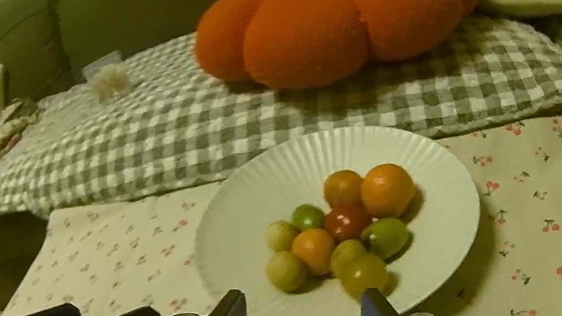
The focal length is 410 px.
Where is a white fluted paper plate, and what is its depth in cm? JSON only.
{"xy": [283, 178], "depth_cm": 35.7}
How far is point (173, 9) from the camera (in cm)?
84.4
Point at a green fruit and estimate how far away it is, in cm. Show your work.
Location: (387, 235)
Edges: (375, 221), (398, 251)
Size in pixels = √((398 - 375)² + (251 - 221)²) = 38 px
Real size ≈ 2.5 cm
Distance from the camera = focal length · real size / size in pixels = 410 · 2.5 / 38 = 27.0 cm
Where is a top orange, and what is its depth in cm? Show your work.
Location: (387, 188)
Edges: (360, 190), (415, 190)
Size in pixels = 415 - 360 = 55 px
Real size ≈ 3.9 cm
Distance from the camera = focal length · real size / size in pixels = 410 · 3.9 / 55 = 29.1 cm
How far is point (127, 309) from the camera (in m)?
0.33
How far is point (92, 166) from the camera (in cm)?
48.1
